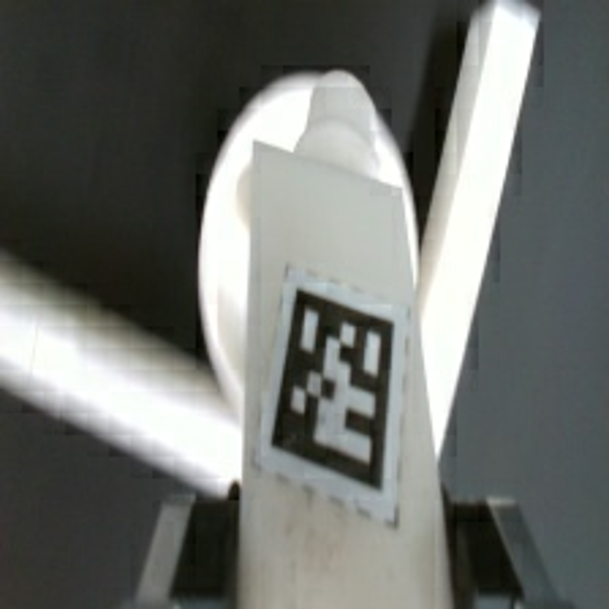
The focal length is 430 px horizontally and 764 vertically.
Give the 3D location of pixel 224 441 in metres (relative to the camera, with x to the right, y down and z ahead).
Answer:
(-0.039, 0.037, 0.200)

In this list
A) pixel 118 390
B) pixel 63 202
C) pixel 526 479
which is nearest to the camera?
pixel 118 390

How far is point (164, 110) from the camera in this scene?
218mm

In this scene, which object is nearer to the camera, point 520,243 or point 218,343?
point 218,343

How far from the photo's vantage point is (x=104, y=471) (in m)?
0.227

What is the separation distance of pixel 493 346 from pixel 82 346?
0.210 metres

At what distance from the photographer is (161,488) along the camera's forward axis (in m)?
0.230

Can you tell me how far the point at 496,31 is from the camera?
0.196 meters

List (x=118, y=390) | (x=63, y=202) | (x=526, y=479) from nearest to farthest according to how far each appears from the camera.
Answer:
1. (x=118, y=390)
2. (x=63, y=202)
3. (x=526, y=479)

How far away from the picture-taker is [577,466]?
0.246 m

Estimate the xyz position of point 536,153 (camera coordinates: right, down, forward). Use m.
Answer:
(0.123, -0.044, 0.233)

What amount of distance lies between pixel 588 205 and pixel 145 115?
0.238m

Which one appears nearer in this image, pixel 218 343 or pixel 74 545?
pixel 218 343

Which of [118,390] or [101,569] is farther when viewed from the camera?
[101,569]

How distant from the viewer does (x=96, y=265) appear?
8.69 inches

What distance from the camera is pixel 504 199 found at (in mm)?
233

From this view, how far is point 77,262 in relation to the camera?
0.721 feet

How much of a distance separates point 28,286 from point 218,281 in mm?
101

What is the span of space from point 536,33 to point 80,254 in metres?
0.247

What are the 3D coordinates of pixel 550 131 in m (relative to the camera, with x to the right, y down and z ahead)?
(0.130, -0.051, 0.232)

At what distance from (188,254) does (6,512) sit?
0.122 metres

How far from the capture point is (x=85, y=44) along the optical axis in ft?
0.703

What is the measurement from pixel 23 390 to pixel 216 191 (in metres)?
0.121
